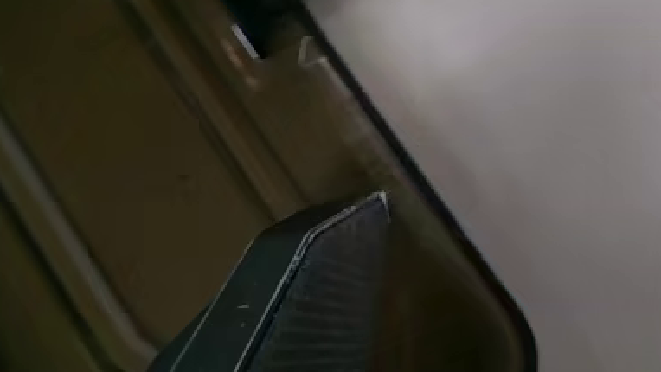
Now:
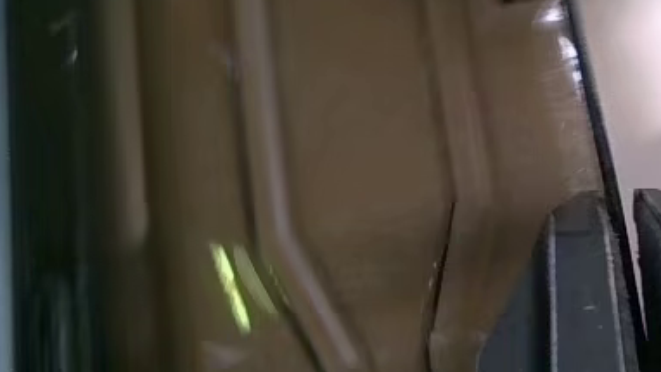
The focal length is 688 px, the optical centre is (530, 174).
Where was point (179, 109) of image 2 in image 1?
out of view
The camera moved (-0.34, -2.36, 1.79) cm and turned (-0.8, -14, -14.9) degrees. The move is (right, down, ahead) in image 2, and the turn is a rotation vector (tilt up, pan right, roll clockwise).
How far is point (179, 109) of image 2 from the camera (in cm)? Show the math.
In image 1: out of view, so can't triangulate
Estimated depth ≈ 11.0 cm
